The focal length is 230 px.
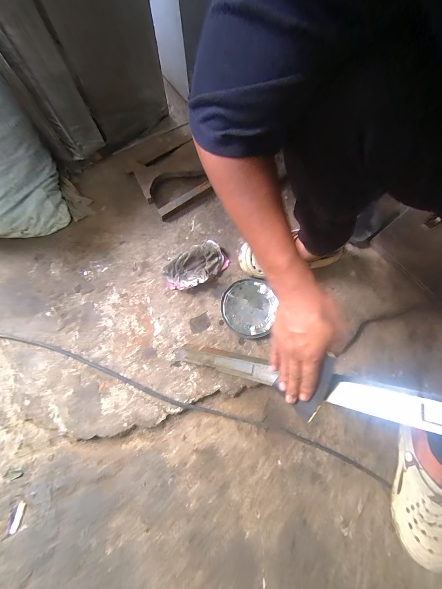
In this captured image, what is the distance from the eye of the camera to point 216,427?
537 millimetres

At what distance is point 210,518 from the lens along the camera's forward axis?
1.609 ft

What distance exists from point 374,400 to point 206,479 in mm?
434

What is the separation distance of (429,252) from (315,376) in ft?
1.723

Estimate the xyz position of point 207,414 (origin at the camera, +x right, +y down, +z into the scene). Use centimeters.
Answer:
(-3.2, 28.7, 54.6)

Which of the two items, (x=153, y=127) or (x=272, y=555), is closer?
(x=272, y=555)

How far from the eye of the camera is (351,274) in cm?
63.0

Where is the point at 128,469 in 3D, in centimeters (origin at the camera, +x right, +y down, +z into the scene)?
(-20.9, 39.8, 51.8)

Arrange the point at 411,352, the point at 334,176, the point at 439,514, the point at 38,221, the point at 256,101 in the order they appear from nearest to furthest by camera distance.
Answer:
1. the point at 256,101
2. the point at 334,176
3. the point at 439,514
4. the point at 411,352
5. the point at 38,221

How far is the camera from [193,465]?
518 millimetres

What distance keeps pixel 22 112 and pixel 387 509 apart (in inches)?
49.85

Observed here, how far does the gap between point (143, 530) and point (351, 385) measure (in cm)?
54.6

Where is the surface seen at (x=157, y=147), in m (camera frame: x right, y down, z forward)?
(-0.219, -0.506, 0.783)

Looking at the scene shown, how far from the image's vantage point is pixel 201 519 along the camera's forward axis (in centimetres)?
49.0

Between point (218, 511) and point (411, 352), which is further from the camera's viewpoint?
point (411, 352)

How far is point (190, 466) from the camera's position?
1.696ft

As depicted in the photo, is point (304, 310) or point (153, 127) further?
point (153, 127)

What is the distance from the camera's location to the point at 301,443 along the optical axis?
0.528 m

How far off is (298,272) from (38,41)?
2.373ft

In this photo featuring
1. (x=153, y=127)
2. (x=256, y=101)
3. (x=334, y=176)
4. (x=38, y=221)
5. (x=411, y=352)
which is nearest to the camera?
(x=256, y=101)

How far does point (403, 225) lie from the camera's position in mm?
544

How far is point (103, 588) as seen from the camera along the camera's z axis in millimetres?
460

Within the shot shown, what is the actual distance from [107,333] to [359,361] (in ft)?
2.120
